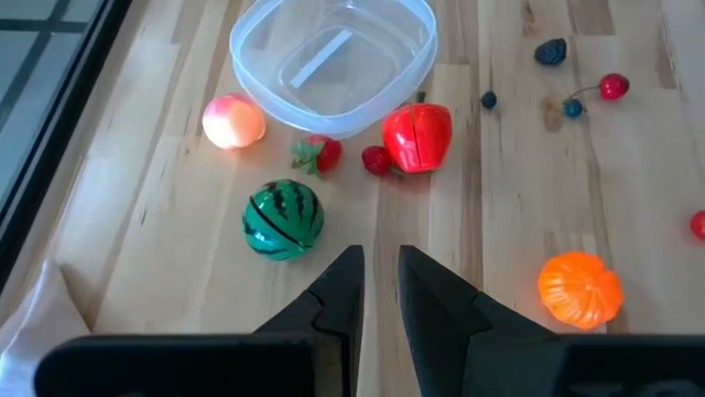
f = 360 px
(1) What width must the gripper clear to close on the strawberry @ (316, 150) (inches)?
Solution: roughly 1.6 inches
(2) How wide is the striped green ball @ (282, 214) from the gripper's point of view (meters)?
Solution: roughly 0.058 meters
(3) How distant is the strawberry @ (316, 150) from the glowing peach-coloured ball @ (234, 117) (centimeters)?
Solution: roughly 7.8 centimeters
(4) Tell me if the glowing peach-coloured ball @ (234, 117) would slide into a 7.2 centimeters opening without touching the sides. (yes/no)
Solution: yes
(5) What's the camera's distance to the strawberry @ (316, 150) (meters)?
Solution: roughly 0.300 meters
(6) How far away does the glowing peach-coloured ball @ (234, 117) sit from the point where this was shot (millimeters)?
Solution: roughly 307 millimeters
